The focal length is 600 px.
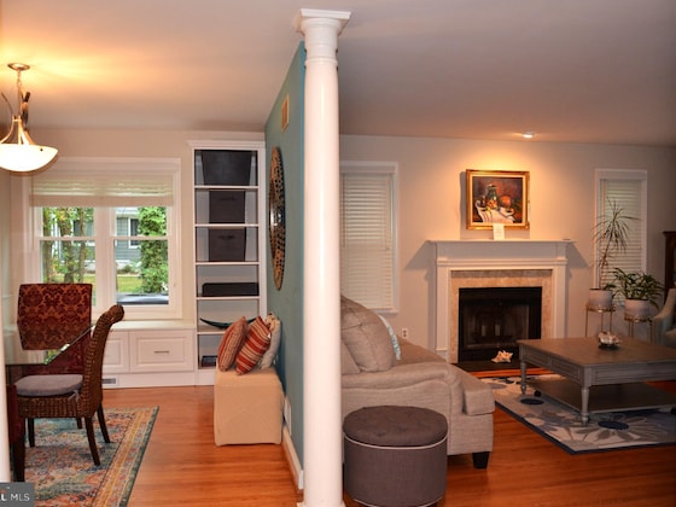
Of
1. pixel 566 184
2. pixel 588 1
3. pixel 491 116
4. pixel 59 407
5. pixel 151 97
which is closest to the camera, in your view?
pixel 588 1

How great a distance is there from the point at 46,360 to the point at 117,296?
8.67 feet

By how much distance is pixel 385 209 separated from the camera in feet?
20.9

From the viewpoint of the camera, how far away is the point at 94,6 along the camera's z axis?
8.86ft

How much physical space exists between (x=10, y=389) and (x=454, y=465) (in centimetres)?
256

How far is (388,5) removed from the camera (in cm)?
271

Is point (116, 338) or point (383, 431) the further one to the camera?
point (116, 338)

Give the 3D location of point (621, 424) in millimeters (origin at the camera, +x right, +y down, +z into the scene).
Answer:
(2115, 1276, 4477)

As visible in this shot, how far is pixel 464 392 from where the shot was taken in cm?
362

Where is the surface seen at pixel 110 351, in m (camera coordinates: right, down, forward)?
(-2.10, 0.91, 5.54)

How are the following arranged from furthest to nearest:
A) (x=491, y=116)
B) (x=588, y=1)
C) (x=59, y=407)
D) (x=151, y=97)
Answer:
(x=491, y=116) → (x=151, y=97) → (x=59, y=407) → (x=588, y=1)

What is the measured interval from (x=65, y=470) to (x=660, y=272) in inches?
260

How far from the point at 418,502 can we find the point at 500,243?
4075mm

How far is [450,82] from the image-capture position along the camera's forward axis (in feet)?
13.4

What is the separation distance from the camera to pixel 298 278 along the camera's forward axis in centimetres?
334

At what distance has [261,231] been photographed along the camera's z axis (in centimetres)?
574

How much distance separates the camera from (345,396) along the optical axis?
343 cm

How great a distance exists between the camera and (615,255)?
22.9 ft

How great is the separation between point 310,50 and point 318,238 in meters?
0.87

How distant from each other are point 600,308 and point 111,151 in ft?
16.2

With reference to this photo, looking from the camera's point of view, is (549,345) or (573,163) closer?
(549,345)

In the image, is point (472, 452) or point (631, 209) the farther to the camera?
point (631, 209)

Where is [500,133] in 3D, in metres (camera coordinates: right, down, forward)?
(1.66, -1.23, 6.11)
